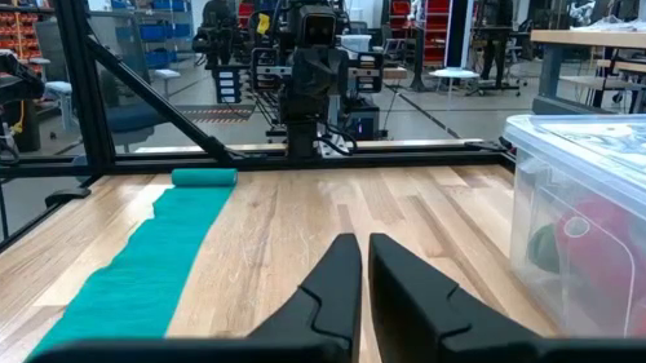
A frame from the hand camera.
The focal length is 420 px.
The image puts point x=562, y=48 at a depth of 196.1 cm.
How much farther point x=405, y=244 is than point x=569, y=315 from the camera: 14.6 cm.
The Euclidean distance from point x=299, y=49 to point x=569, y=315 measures 45.1 cm.
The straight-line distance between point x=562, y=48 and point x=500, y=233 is 183.8 cm.
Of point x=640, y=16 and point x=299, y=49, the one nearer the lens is point x=299, y=49.
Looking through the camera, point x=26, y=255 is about 48.1 cm away.
